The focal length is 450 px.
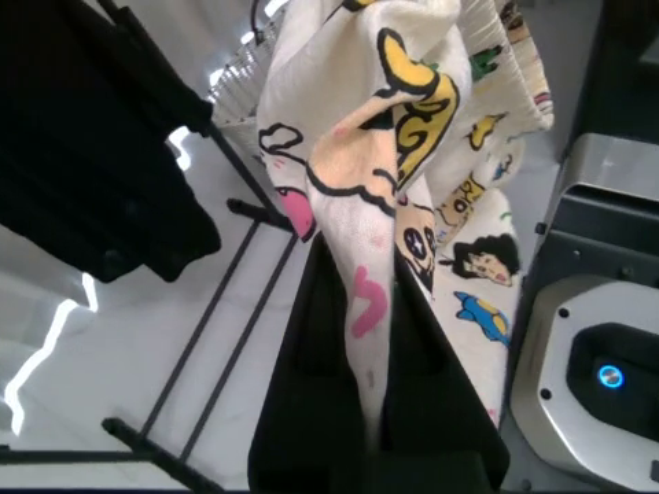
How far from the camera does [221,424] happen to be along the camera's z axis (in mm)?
1123

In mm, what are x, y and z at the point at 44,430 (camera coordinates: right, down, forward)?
(-817, 527, 1230)

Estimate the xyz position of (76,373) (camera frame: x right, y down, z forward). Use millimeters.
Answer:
(-753, 379, 1286)

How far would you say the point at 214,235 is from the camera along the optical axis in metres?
0.939

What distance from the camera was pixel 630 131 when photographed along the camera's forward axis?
369 millimetres

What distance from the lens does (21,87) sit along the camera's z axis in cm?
53.5

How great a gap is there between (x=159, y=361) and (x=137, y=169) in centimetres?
72.5

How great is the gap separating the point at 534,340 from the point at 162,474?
1084 millimetres

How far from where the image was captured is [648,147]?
35.2cm

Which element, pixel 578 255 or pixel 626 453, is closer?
pixel 626 453

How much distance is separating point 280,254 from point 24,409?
0.895 metres

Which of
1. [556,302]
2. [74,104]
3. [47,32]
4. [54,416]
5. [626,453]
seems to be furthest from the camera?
[54,416]

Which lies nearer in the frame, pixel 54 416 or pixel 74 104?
pixel 74 104

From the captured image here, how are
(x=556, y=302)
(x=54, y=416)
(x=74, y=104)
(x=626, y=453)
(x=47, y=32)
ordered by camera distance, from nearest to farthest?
1. (x=626, y=453)
2. (x=556, y=302)
3. (x=47, y=32)
4. (x=74, y=104)
5. (x=54, y=416)

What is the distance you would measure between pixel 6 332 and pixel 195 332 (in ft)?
1.874

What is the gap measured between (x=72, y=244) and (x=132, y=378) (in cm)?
57.2

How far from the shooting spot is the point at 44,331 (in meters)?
1.358

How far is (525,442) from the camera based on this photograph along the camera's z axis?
0.312m

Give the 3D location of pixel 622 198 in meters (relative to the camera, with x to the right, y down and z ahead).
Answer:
(0.224, -0.037, 0.347)

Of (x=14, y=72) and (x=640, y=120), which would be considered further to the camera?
(x=14, y=72)

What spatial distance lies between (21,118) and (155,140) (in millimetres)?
175

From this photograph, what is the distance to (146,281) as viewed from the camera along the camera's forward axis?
1.364m

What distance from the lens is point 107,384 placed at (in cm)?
124.6
